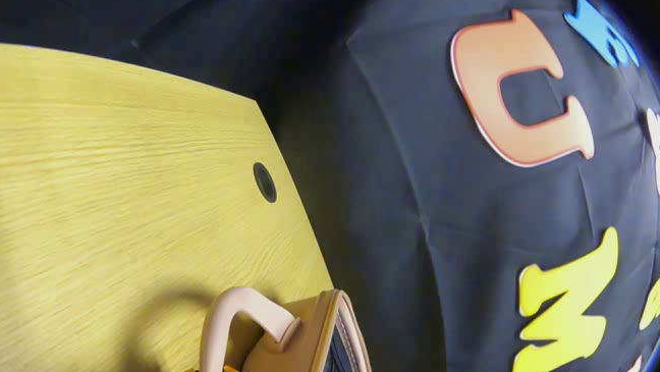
[INFO] the surface at (228, 222) camera range: 266 mm.
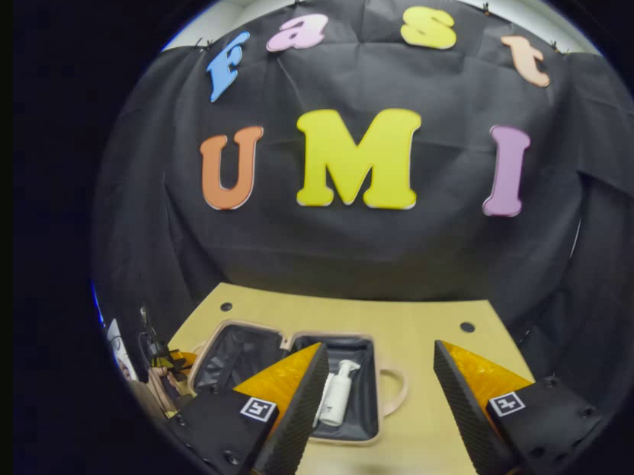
[INFO] the beige handle seen at (398, 391) camera range: 428 mm.
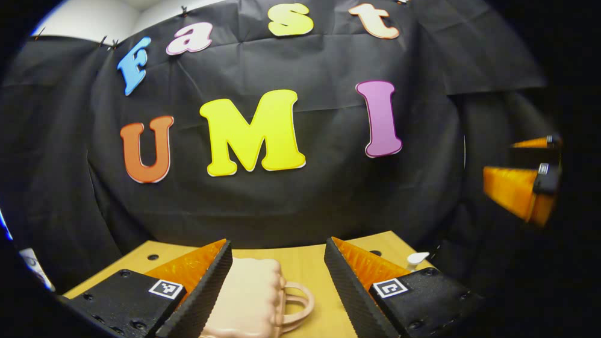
[INFO] the light wooden table seen at (314, 266) camera range: 527 mm.
